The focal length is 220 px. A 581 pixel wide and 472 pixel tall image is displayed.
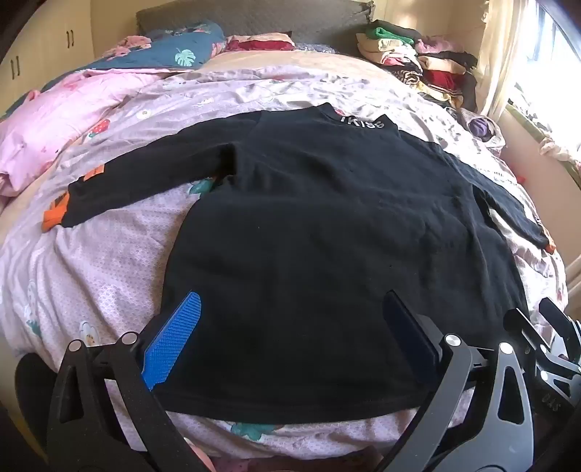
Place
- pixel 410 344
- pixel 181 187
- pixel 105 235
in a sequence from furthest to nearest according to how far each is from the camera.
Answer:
pixel 181 187
pixel 105 235
pixel 410 344

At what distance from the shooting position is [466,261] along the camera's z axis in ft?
0.639

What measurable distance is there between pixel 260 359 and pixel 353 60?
5.592 feet

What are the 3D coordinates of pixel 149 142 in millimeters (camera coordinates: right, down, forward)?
(-237, -151, 301)

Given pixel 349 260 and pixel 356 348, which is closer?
pixel 356 348

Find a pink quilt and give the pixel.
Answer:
[55, 120]

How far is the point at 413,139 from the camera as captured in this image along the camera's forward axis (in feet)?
1.215

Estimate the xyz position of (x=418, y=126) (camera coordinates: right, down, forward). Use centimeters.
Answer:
(32.1, -26.3, 44.9)

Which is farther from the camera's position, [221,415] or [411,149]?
[411,149]

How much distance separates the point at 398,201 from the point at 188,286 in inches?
9.58

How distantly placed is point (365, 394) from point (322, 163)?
259mm

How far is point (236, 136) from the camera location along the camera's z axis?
297 millimetres

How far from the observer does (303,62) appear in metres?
0.906

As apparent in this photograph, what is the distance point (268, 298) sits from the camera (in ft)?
0.544

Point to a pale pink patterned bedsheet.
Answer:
[109,261]

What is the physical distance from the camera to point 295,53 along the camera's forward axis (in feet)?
3.647

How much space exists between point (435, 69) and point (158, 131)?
6.193 ft

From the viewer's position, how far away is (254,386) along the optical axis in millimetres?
131

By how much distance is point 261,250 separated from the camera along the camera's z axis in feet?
0.614
